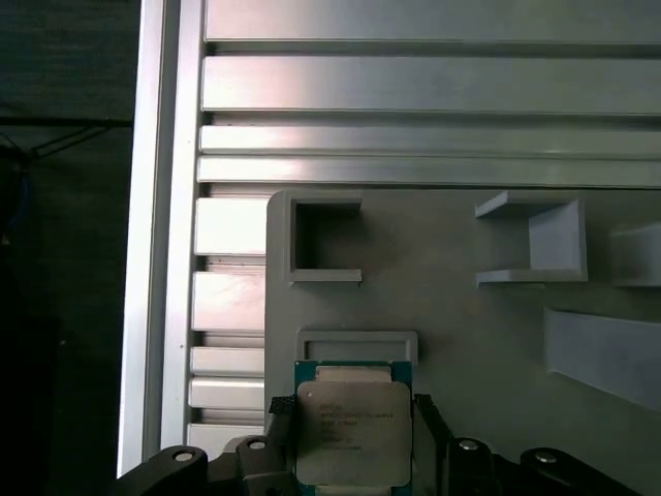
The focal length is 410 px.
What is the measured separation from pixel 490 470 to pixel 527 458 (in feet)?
0.05

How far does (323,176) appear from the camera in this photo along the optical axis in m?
0.22

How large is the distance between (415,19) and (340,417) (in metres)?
0.21

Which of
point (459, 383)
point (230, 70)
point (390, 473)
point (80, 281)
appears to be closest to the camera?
point (390, 473)

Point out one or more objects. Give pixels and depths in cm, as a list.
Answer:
- cpu (353, 429): 15.1 cm

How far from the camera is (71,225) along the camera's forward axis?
3.523 feet

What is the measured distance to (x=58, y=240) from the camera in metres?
1.07

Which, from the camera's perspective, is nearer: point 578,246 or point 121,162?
point 578,246

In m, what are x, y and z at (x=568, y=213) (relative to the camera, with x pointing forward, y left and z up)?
(0.174, -0.103, 0.017)

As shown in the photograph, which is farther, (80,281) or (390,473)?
(80,281)

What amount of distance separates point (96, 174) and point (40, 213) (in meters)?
0.18

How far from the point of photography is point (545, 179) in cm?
21.7

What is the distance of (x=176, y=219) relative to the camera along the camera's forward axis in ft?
0.73

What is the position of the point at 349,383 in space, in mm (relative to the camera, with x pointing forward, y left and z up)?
(153, -8, -49)

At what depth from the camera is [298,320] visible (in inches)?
8.21

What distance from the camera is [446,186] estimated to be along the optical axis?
8.61 inches

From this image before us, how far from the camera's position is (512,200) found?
0.17 m

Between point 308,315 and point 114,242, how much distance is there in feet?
3.35
